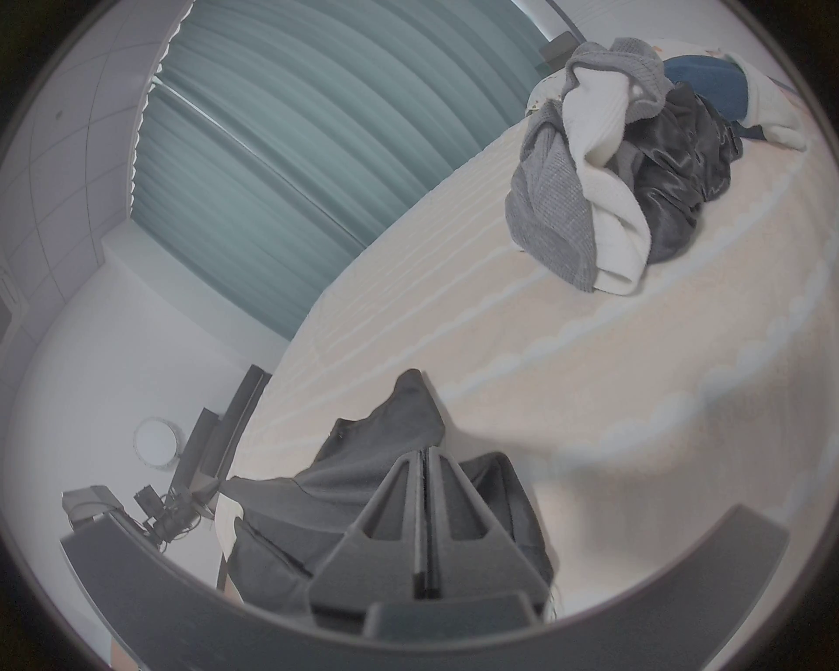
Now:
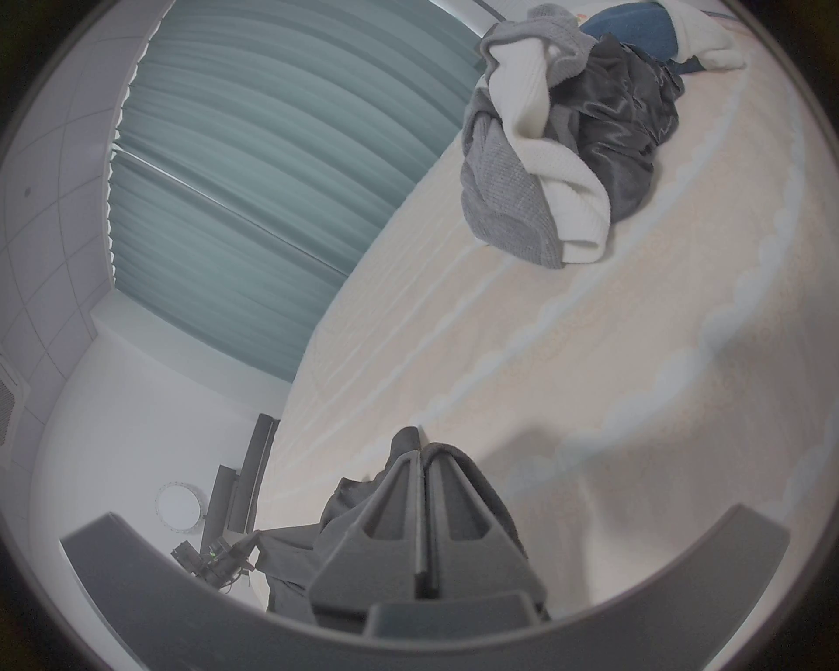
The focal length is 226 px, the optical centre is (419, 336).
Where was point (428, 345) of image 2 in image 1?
[446, 334]
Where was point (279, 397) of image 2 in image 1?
[275, 353]
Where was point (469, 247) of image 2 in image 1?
[503, 249]
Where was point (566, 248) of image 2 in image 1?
[600, 276]
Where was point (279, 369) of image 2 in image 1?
[279, 325]
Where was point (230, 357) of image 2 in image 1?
[233, 304]
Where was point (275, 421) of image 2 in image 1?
[267, 375]
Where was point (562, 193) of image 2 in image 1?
[610, 225]
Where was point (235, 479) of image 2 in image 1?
[216, 423]
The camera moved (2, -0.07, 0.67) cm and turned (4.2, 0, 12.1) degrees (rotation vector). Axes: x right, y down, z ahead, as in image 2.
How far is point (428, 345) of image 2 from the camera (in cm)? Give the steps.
Same point in image 1: (446, 334)
Lens distortion: small
Without the rotation = (446, 334) rotated by (-4.2, 0, -12.1) degrees = (447, 345)
Parallax in x = 447 - 428 = 19 px
Pixels from centre = 447 - 419 = 28 px
Depth = (focal length * move right - pixels from centre * move ahead) / parallax = (226 * 2 - 28 * 0.67) / 19 = (452 - 18.76) / 19 = 433.24 / 19 = 22.8 cm
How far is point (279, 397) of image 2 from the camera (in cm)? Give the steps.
Same point in image 1: (275, 353)
Lens distortion: too large to triangulate
Estimated depth ~ 223.1 cm
